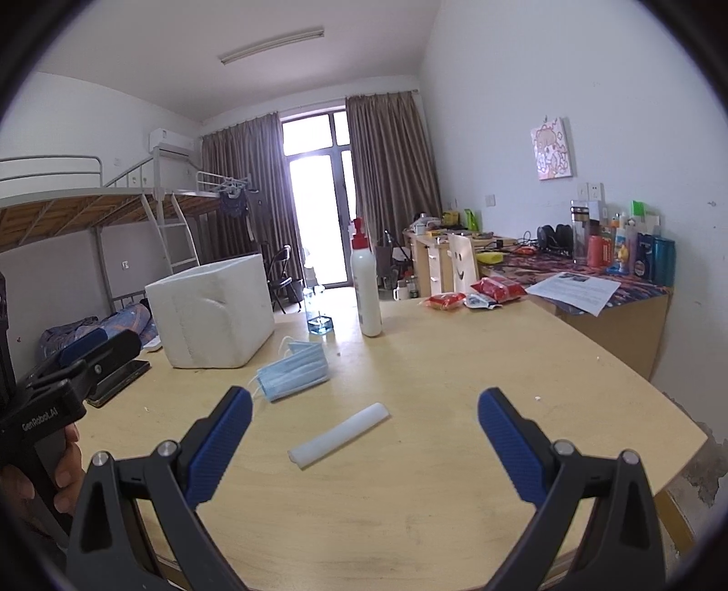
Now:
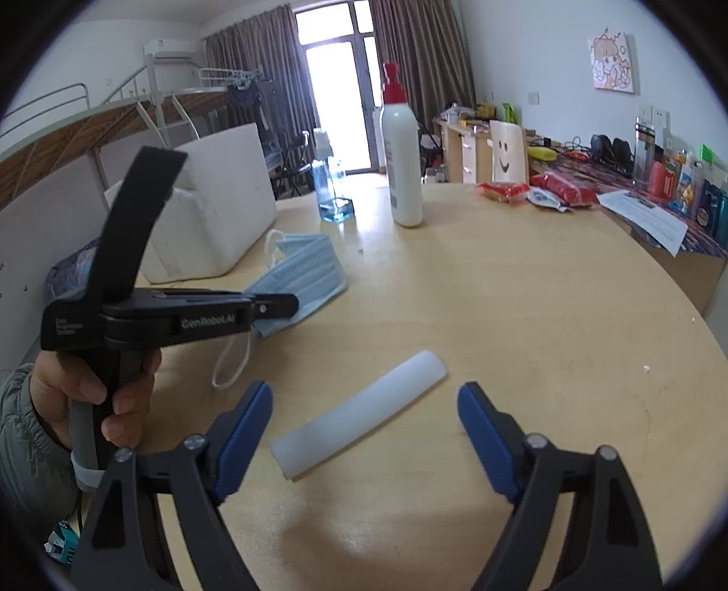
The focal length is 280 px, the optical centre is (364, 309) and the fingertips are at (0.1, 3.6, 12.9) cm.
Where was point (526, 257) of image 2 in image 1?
[454, 348]
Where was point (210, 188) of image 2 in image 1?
[235, 304]
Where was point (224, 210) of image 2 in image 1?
[242, 320]
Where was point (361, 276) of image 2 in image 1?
[339, 369]
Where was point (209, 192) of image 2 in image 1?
[234, 306]
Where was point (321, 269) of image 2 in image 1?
[314, 364]
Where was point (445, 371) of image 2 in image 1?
[388, 413]
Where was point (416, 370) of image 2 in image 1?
[372, 411]
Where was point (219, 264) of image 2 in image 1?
[238, 359]
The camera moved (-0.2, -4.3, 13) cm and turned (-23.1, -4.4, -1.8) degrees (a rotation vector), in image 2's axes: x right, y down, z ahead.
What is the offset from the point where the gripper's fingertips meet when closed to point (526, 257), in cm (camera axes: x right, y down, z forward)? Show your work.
Match in image 1: (454, 348)
Lens distortion: too large to triangulate
Depth by eye ≈ 24.3 cm
Right of the camera ≈ 16.3 cm
Down from the camera ≈ -5.3 cm
From the fingertips = (right, down, depth) - fingertips = (16.3, -5.3, 24.3) - (0.1, 3.6, 12.9) = (16.2, -8.9, 11.4) cm
Between the fingers? no
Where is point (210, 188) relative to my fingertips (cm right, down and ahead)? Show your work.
Match in image 1: (235, 304)
Lens distortion: too large to triangulate
Depth by eye ≈ 24.8 cm
Right of the camera ≈ -16.6 cm
Down from the camera ≈ -13.1 cm
From the fingertips = (right, down, depth) - fingertips = (-16.6, -13.1, 24.8) - (0.1, 3.6, 12.9) = (-16.7, -16.7, 11.9) cm
Between the fingers? no
